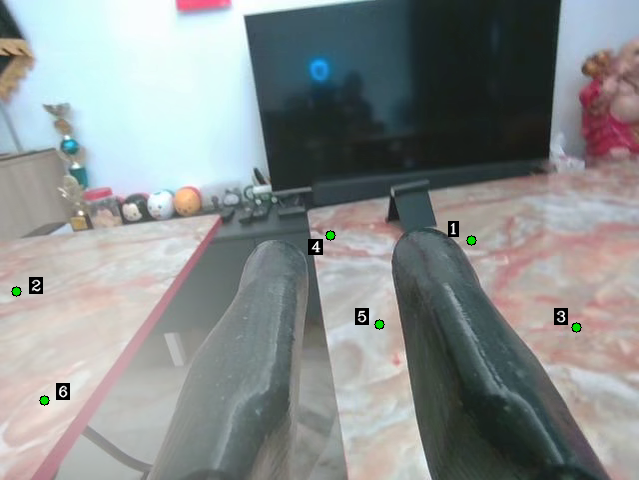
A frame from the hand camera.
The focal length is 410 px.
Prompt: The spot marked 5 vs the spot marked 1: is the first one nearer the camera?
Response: Yes

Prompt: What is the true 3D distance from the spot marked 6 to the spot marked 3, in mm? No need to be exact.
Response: Approx. 547 millimetres

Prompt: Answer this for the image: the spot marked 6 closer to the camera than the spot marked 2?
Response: Yes

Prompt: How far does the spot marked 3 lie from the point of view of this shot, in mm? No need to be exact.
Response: Approx. 403 millimetres

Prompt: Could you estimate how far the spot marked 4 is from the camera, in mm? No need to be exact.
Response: Approx. 760 millimetres

